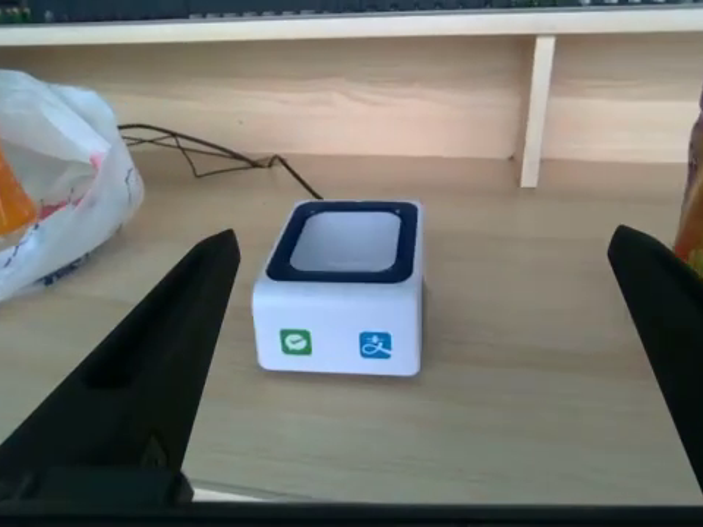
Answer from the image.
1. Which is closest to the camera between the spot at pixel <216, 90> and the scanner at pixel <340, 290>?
scanner at pixel <340, 290>
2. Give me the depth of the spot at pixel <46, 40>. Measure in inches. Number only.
23.1
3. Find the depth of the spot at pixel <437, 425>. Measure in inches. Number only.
10.3
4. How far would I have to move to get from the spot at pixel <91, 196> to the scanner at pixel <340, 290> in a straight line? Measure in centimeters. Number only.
28.6
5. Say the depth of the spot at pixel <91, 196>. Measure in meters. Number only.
0.438
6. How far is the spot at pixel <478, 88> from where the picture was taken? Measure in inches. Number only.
22.8
